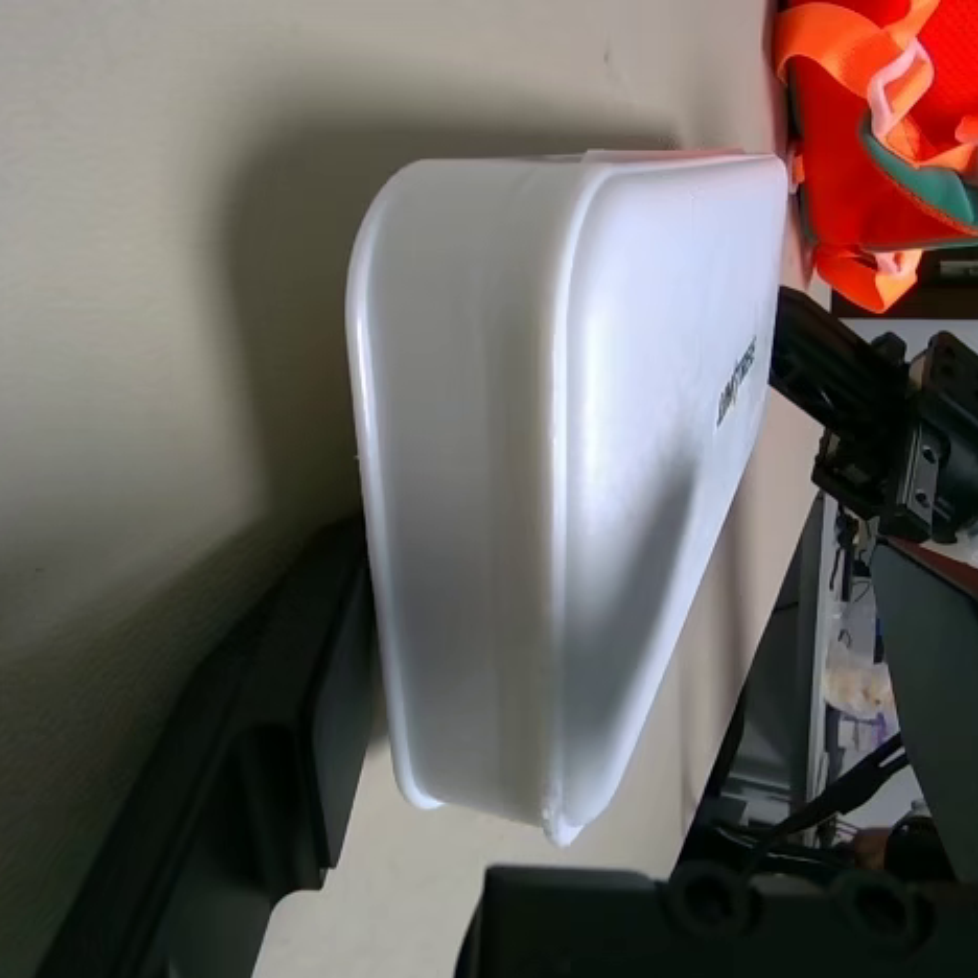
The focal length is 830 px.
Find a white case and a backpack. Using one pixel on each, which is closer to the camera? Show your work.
White case: pixel (563, 318), depth ≈ 7.9 cm
Backpack: pixel (958, 120), depth ≈ 40.1 cm
Depths: 7.9 < 40.1
Answer: white case
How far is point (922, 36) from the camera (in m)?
0.37
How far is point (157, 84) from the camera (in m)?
0.09
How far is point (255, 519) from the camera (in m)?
0.11
